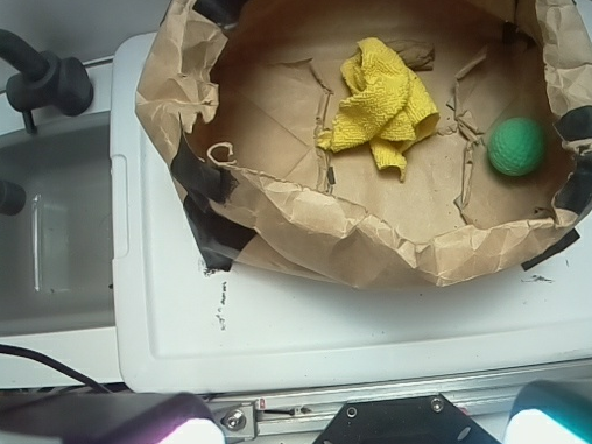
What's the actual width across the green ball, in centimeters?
Width-wise, the green ball comes in at 4.0 cm.
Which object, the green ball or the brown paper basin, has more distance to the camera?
Of the green ball and the brown paper basin, the one sitting further away is the green ball.
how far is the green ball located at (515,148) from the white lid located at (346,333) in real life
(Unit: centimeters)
Going straight from the white lid to the green ball covers 17.8 cm.
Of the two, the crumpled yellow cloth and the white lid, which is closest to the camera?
Depth-wise, of the crumpled yellow cloth and the white lid, the nearer is the crumpled yellow cloth.
